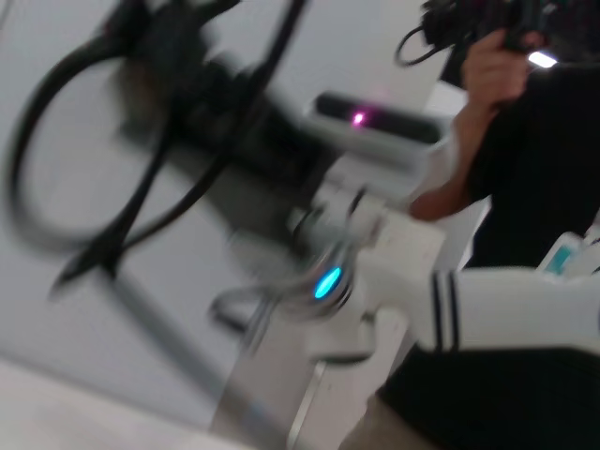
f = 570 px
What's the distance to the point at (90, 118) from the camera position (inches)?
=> about 29.9 in
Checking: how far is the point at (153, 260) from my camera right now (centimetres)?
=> about 88.8 cm
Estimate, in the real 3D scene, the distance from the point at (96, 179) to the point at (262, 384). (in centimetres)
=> about 71.8 cm
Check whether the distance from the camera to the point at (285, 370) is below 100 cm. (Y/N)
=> N
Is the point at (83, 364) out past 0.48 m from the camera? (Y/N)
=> Y
